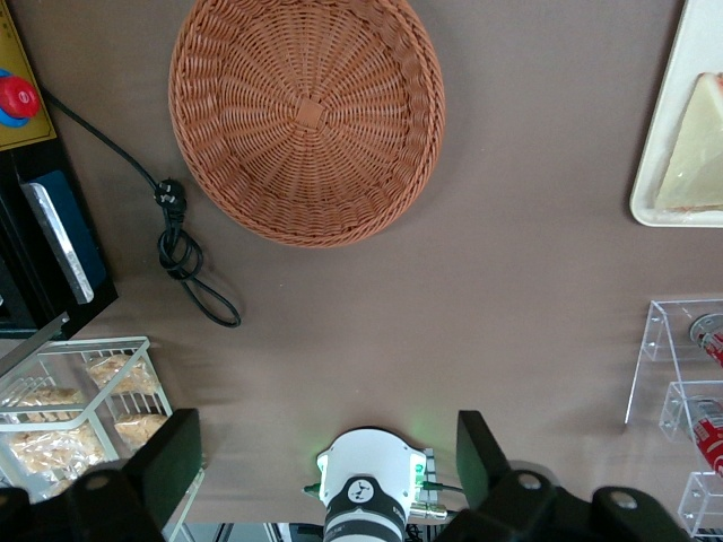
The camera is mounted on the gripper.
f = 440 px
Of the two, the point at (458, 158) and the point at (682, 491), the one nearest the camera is the point at (458, 158).
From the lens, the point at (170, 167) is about 552 mm away.
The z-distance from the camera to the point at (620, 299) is 579 mm.
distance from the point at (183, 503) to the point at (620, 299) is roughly 825 mm
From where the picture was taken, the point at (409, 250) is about 575 mm away.
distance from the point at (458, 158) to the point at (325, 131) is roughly 157 mm
